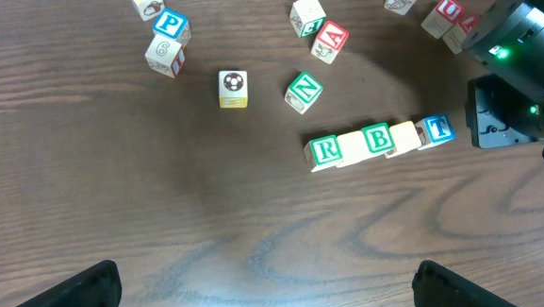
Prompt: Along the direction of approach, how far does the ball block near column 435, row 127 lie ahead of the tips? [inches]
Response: 10 inches

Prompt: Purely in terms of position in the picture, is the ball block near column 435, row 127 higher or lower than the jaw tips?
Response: higher

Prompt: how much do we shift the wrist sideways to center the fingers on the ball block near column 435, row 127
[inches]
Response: 7 inches to the right

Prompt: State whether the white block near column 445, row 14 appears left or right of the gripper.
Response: right

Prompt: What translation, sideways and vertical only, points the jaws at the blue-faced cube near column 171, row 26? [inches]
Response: 4 inches to the left, 3 inches up

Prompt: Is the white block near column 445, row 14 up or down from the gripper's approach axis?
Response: up

